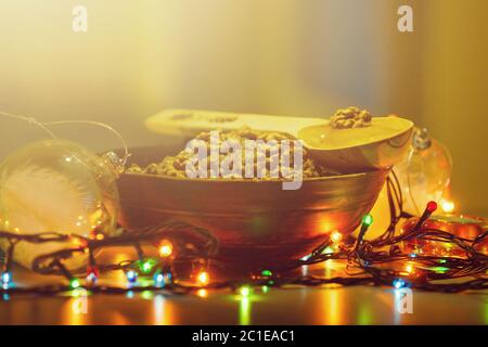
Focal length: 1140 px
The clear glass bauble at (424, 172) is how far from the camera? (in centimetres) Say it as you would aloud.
Ninety-eight centimetres.
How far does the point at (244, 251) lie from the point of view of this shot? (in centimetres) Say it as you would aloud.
Seventy-nine centimetres.
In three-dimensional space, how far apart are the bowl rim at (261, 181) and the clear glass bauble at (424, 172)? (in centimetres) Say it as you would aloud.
Twenty-six centimetres.
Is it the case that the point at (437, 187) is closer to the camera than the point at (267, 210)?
No.
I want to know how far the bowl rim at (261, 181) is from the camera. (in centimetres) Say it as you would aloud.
Seventy-seven centimetres.
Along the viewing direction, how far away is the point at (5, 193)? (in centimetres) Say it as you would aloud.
Seventy-eight centimetres.
